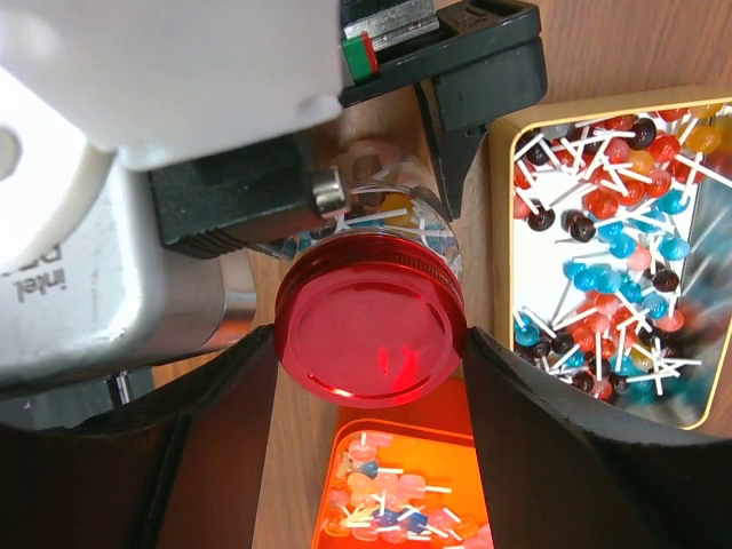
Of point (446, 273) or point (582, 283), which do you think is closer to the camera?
point (446, 273)

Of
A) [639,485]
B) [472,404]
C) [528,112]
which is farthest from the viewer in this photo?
[528,112]

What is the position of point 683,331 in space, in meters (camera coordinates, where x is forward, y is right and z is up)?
(0.279, 0.193, -0.031)

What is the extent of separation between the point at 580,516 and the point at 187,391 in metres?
0.073

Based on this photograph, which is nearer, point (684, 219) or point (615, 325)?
point (684, 219)

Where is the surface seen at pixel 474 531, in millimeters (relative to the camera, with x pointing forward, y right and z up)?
(384, 85, -215)

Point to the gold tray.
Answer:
(500, 253)

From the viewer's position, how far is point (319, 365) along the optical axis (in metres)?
0.142

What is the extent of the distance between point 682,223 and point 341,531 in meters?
0.346

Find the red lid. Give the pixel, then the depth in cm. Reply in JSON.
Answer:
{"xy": [368, 329], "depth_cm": 13.7}

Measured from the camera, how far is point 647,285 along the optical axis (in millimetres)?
270

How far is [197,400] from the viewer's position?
0.279 feet

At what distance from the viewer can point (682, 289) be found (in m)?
0.273

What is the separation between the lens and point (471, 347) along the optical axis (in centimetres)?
13.3

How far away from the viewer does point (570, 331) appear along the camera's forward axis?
28.8 centimetres

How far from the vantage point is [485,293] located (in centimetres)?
28.6

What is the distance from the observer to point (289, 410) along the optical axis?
0.339 meters

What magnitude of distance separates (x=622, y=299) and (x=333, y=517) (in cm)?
28.4

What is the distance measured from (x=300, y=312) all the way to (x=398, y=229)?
0.140 feet
